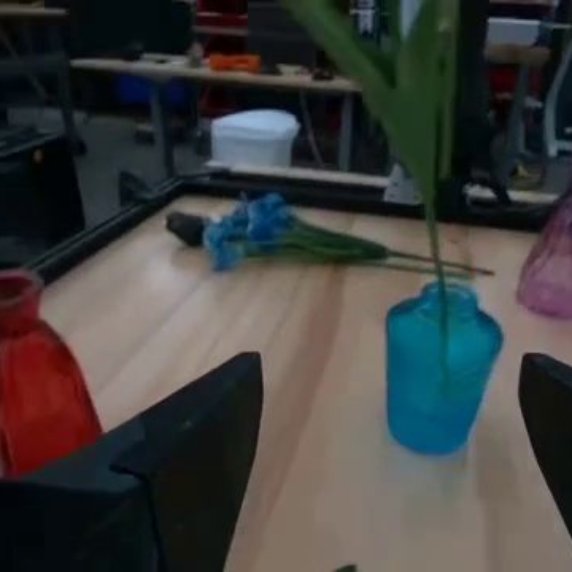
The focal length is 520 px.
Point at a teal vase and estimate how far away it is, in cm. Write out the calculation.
Pixel: (436, 386)
Edges: (386, 368), (491, 368)
Span in pixels = 491 − 386 = 105 px
Physical span ≈ 6.1 cm
Distance from the camera = focal length × physical span ÷ span in pixels = 520 × 6.1 ÷ 105 = 30.2 cm
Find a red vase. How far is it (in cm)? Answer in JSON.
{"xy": [26, 380], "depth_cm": 25.9}
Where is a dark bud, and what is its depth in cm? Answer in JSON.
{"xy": [185, 224], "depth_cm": 55.2}
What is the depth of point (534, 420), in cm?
10.1
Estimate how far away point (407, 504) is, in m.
0.284
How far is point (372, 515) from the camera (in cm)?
27.6
